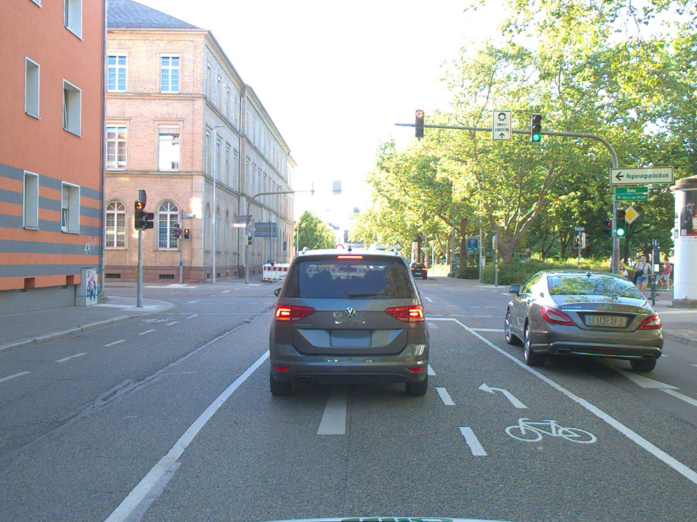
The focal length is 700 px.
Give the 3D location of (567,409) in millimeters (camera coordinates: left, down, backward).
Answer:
(-2300, 1496, -7363)

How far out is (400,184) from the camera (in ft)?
217

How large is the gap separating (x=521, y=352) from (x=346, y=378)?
551cm

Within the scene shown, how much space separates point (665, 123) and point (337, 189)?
2304cm

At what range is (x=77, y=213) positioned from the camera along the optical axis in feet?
69.4

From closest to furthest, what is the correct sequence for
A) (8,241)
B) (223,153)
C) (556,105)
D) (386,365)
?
1. (386,365)
2. (8,241)
3. (223,153)
4. (556,105)

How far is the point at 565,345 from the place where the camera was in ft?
31.4

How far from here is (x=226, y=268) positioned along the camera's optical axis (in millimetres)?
46748

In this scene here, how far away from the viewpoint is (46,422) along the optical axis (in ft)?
22.6

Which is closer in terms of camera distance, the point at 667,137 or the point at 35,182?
the point at 35,182

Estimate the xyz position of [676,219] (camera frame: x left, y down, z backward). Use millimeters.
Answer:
(-11187, -1365, -23816)

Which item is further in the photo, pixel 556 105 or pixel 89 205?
pixel 556 105

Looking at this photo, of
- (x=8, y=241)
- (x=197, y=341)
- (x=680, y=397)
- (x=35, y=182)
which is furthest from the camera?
(x=35, y=182)

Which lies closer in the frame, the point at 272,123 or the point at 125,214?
the point at 125,214

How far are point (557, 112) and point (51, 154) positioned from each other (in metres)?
37.4

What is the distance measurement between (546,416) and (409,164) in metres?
62.2

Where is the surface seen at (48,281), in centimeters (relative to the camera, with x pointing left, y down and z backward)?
(804, 53, -1896)

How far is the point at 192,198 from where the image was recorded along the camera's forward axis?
3987cm

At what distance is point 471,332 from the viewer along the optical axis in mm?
15156

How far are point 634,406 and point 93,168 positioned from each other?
18685 mm

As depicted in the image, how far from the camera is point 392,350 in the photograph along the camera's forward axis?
23.9 feet

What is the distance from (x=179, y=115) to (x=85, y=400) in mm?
34109

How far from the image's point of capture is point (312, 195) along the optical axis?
143 ft
